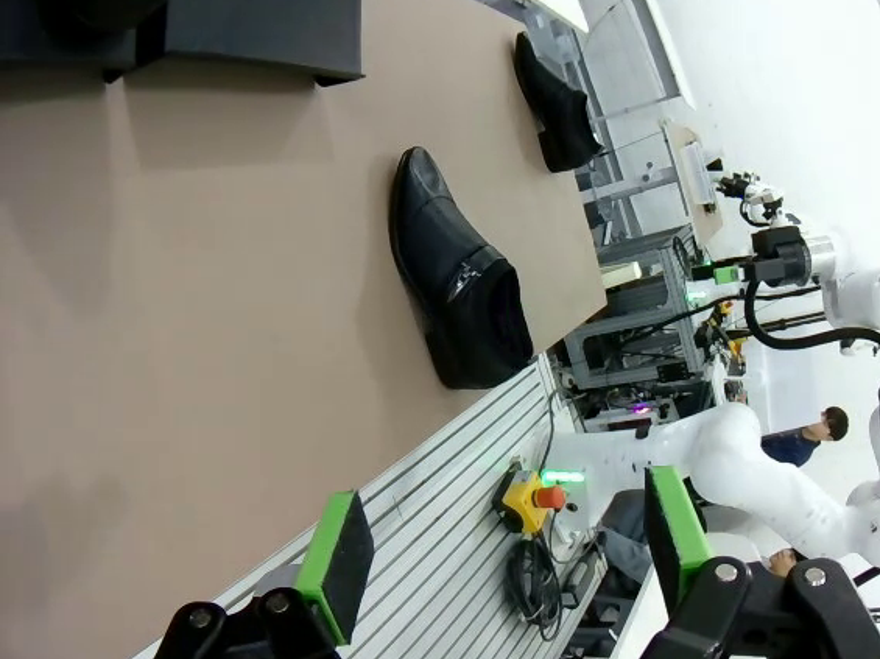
**Question:** How far should the jaws open to grab the black leather shoe @ (463,285)? (in millimetres) No need to be exact. Format: JSON
**Answer:** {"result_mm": 100}

**Question:** At what distance from the camera does the black leather shoe @ (463,285) appear? (in millimetres) No need to be exact. Format: JSON
**Answer:** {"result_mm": 563}

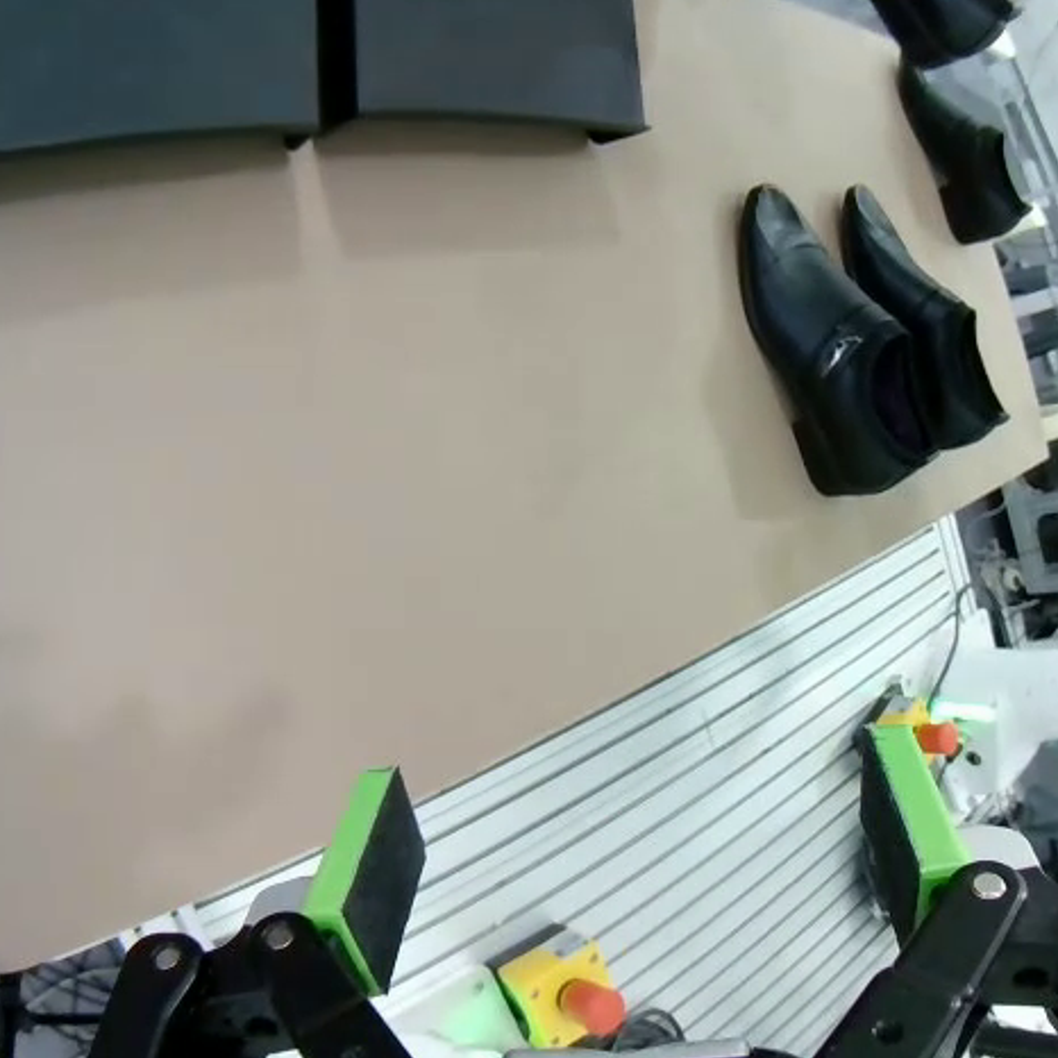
**Question:** At what distance from the camera does the black leather shoe @ (836,350) appear? (in millimetres) No need to be exact. Format: JSON
**Answer:** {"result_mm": 614}

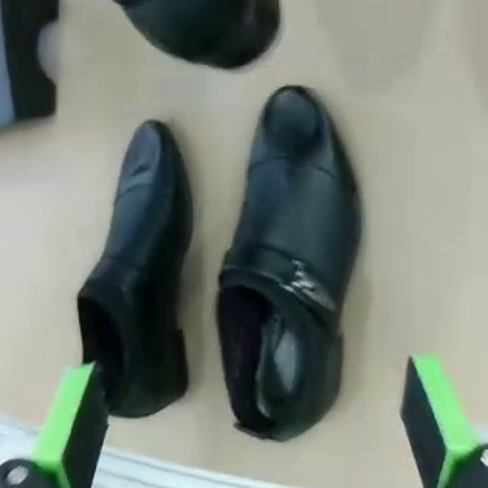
**Question:** At what distance from the camera does the black shoe @ (292,256) appear? (in millimetres) No need to be exact. Format: JSON
**Answer:** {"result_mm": 395}

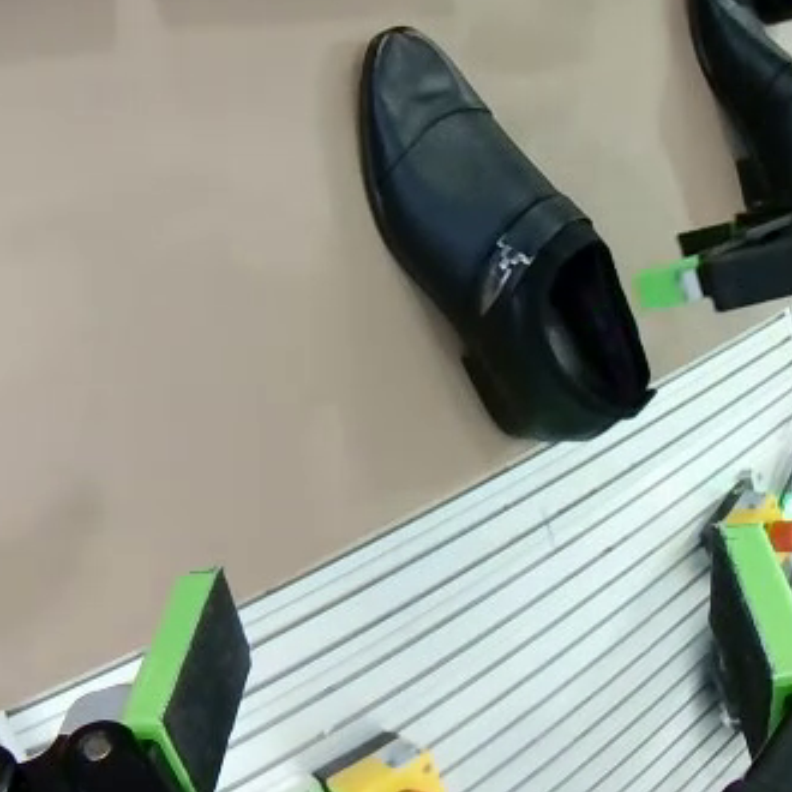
**Question:** At what distance from the camera does the black leather shoe @ (498,248) appear? (in millimetres) No need to be exact. Format: JSON
**Answer:** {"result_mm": 486}

